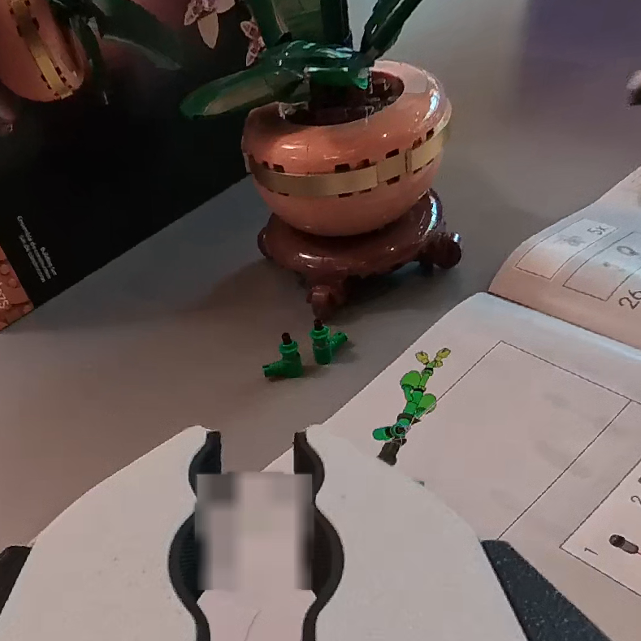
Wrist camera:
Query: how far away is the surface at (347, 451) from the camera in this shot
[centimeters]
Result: 11.6 centimeters
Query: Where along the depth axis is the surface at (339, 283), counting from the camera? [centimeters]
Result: 29.0 centimeters
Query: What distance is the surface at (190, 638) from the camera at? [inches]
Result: 2.8 inches
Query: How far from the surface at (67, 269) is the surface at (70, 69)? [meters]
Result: 0.089 meters
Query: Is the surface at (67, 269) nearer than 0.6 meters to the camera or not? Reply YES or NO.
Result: YES
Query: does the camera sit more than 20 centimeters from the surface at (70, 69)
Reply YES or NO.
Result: YES
